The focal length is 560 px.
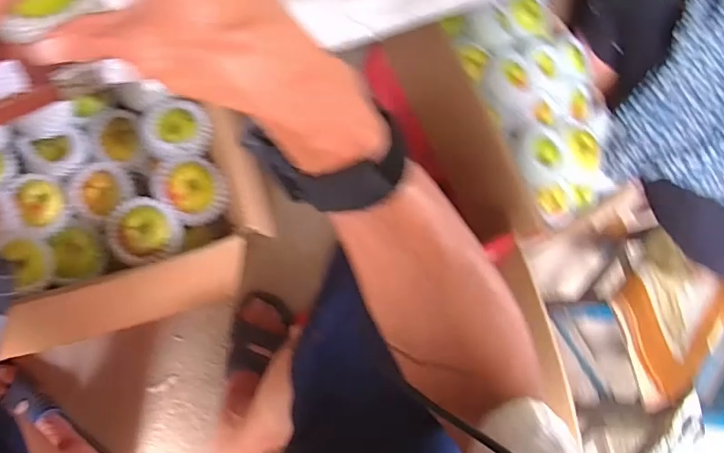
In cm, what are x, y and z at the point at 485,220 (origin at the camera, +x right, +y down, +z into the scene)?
(19.0, -1.0, 84.2)

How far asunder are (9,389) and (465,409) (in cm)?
62.7

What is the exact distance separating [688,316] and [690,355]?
69 millimetres

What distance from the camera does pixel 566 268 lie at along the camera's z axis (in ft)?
3.585

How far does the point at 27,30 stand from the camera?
23.7 cm

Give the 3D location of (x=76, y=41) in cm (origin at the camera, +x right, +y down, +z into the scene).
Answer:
(-13.4, -9.3, 23.6)

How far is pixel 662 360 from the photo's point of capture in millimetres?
779

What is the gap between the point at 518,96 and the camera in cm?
78.9

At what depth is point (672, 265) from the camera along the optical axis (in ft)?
2.757

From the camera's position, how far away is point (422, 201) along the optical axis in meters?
0.282

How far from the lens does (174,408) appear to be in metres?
0.760

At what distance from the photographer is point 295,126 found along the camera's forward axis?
24.2 cm

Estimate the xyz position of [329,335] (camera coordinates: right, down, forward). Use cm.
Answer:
(-2.6, 9.2, 47.0)

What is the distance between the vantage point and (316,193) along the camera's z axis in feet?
0.930
